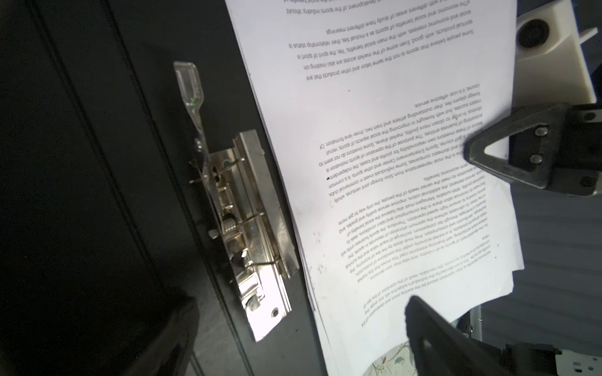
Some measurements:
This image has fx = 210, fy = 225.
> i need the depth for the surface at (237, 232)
4.2 in
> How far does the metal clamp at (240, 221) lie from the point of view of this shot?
4.2 in
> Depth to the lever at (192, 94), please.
3.7 in
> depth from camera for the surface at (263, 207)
4.2 in
